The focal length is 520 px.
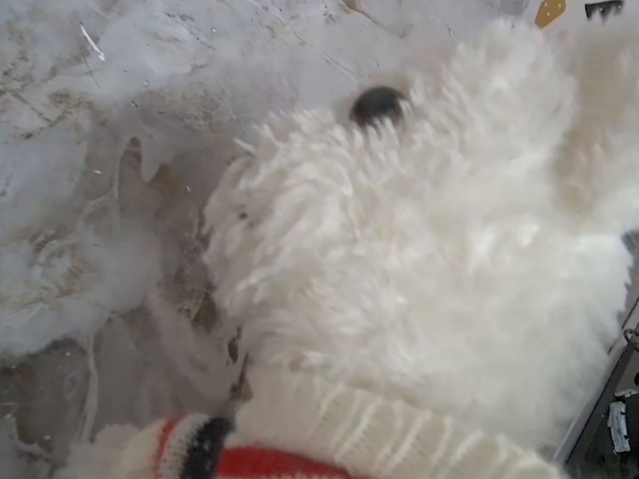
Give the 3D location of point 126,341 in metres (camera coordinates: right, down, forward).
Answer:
(-0.075, 0.038, 0.202)

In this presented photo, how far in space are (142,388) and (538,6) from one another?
0.639 m

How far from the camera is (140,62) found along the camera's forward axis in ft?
0.857

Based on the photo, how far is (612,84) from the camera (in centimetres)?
12.8

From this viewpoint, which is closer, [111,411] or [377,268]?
[377,268]

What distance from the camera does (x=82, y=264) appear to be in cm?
20.4

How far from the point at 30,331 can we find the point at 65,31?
5.25 inches

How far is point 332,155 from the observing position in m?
0.121

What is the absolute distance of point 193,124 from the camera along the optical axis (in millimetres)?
265

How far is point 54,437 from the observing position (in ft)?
0.571

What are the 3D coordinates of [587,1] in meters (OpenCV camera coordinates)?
(0.312, -0.255, 0.610)

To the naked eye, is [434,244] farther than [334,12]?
No

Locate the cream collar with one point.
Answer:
(399,427)

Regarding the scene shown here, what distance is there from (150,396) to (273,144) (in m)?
0.122

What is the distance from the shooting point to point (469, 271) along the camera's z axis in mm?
119

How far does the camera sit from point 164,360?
0.679 ft

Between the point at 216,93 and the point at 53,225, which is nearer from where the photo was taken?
the point at 53,225

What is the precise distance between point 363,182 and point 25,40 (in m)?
0.187
